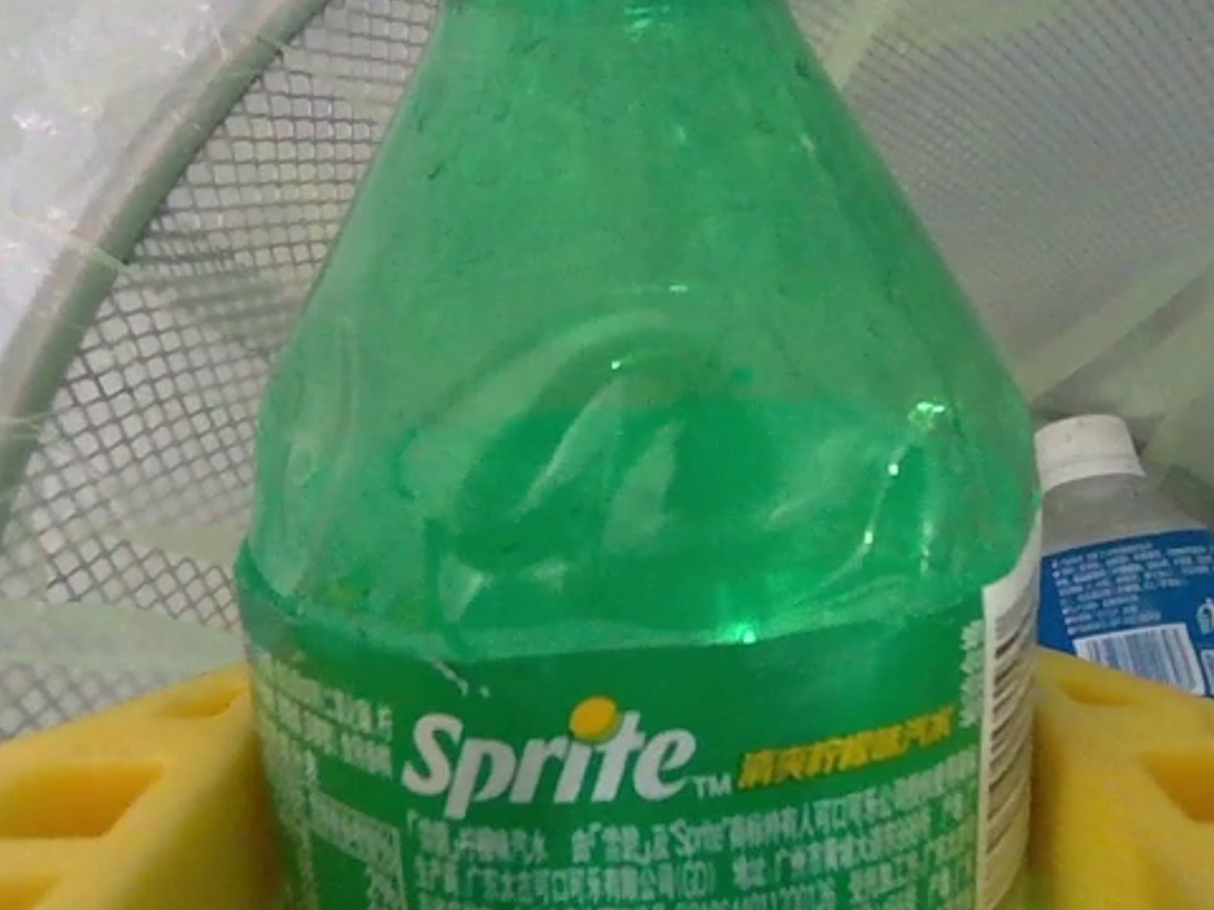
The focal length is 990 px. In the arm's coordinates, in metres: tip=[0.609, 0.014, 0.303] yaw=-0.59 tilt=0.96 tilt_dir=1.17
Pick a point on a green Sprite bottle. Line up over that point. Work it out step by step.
Green Sprite bottle: pixel (636, 453)
Where the gripper would land: (649, 701)
Offset right in the picture ≈ 0.010 m
Offset up in the picture ≈ 0.009 m
Picture right, in the arm's axes = (cos(yaw), sin(yaw)) = (cos(-0.59), sin(-0.59)) = (0.831, -0.556)
Picture up, in the arm's axes = (-sin(yaw), cos(yaw)) = (0.556, 0.831)
Move = offset right * picture right + offset up * picture up = 0.010 * (0.831, -0.556) + 0.009 * (0.556, 0.831) = (0.013, 0.002) m
New position = tip + move = (0.609, 0.014) + (0.013, 0.002) = (0.622, 0.016) m
Length of the move = sqrt(0.013^2 + 0.002^2) = 0.013 m
Lined up already (within 0.02 m)? 0.013 < 0.02, so yes
